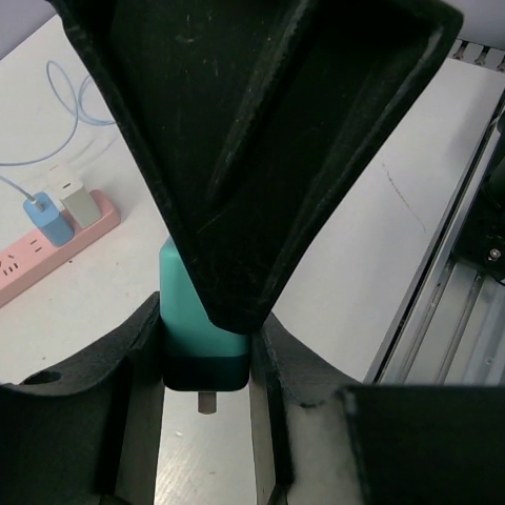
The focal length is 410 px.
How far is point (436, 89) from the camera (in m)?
0.535
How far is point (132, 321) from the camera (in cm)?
11.7
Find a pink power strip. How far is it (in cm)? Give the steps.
Pixel: (5, 276)
Edge pixels: (18, 241), (42, 277)
Span in the image = √((42 − 18)² + (277 − 241)²) = 43 px
Actual span ≈ 4.8 cm
Depth = focal length × actual span ÷ span in the image = 410 × 4.8 ÷ 43 = 45.8 cm
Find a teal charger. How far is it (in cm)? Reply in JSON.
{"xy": [206, 358], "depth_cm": 8.9}
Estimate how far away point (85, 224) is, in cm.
44.9
